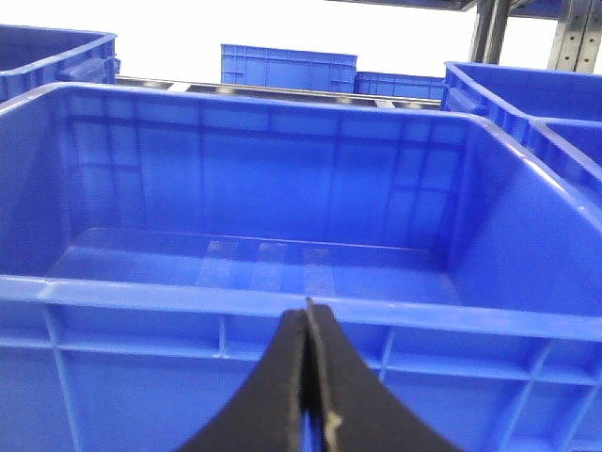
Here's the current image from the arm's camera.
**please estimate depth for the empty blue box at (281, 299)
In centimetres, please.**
approximately 18 centimetres

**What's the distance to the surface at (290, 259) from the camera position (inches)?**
approximately 18 inches

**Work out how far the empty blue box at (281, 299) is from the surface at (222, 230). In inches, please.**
approximately 12 inches

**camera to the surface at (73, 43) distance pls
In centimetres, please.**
approximately 67 centimetres

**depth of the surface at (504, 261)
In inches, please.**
approximately 14 inches

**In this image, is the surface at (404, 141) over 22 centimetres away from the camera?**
yep

